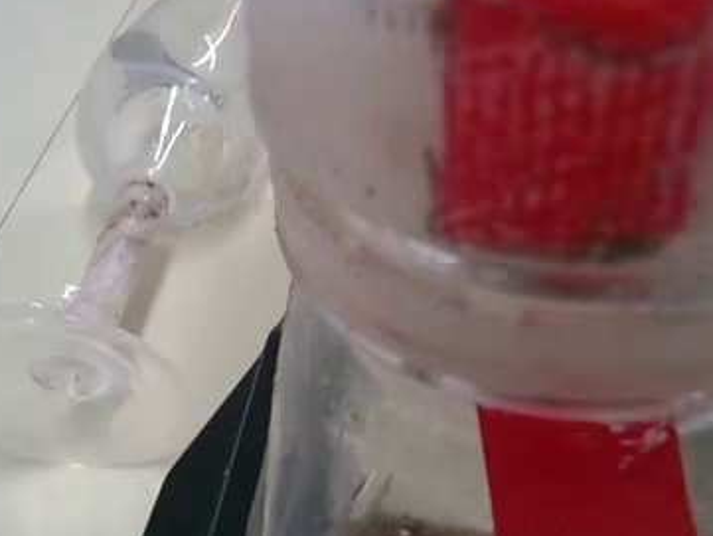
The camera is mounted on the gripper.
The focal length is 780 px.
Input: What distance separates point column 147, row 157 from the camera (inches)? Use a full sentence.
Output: Point column 147, row 157 appears at a camera distance of 11.1 in.
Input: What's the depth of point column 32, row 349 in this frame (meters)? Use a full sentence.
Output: Point column 32, row 349 is at a depth of 0.215 m.
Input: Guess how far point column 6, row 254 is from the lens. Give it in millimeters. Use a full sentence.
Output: From where the picture was taken, point column 6, row 254 is about 309 mm away.
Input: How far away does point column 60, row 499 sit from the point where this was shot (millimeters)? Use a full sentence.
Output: The camera is separated from point column 60, row 499 by 234 mm.
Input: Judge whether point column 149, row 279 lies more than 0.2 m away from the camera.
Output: Yes
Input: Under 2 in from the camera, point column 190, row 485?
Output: No
